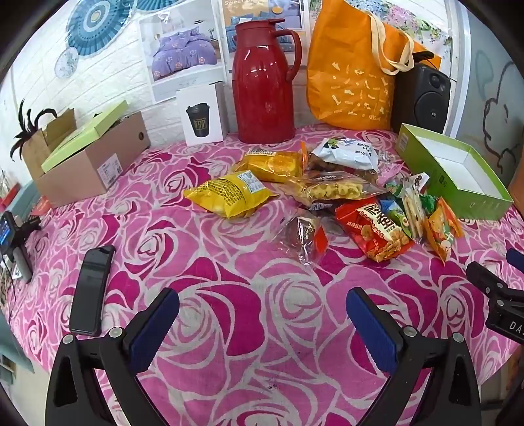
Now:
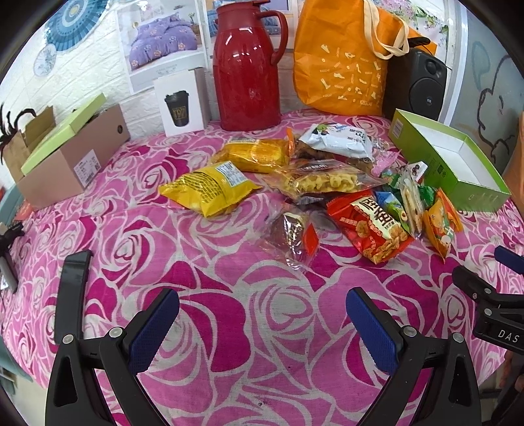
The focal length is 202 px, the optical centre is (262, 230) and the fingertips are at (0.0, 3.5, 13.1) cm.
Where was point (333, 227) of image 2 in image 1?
[341, 231]
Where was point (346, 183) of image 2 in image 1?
[352, 192]
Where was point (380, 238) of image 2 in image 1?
[382, 240]
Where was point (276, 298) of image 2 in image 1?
[288, 291]
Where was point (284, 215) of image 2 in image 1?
[297, 218]
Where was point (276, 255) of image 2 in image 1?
[289, 254]
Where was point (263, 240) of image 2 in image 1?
[278, 241]
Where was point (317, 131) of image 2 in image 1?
[328, 145]
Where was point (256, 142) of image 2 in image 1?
[273, 154]
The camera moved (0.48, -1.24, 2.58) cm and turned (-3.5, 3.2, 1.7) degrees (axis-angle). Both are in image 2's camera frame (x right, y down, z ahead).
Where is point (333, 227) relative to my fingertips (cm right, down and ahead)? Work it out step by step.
Match in image 1: (341, 231)
Lens distortion: small
Corrected for the turn = (341, 231) rotated by (3.5, -3.2, -1.7) degrees = (328, 217)
Shift in y = 217 - 227 = -10 px
Pixels from centre = 217 - 230 = -13 px
Depth = (focal length * move down - pixels from centre * move ahead) / shift = (202 * (-1.24) - (-13) * 2.58) / (-10) = (-250.48 - (-33.54)) / (-10) = -216.94 / (-10) = 21.7 cm
Right of the camera ≈ 7.9 cm
Down from the camera ≈ -0.3 cm
From the fingertips = (right, down, depth) - fingertips = (7.9, -0.3, 21.7) - (0.0, 3.5, 13.1) = (7.9, -3.8, 8.6) cm
Would closing now pinch that exact spot? no
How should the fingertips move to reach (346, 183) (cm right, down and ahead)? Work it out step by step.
Match in image 1: (352, 192)
Lens distortion: small
Corrected for the turn = (352, 192) rotated by (3.5, -3.2, -1.7) degrees = (339, 178)
Shift in x = 339 - 346 = -7 px, too small to triangulate
Estimated depth ≈ 19.1 cm
Right of the camera ≈ 8.5 cm
Down from the camera ≈ -4.7 cm
From the fingertips = (right, down, depth) - fingertips = (8.5, -4.7, 19.1) - (0.0, 3.5, 13.1) = (8.5, -8.2, 6.0) cm
Would closing now pinch that exact spot? no
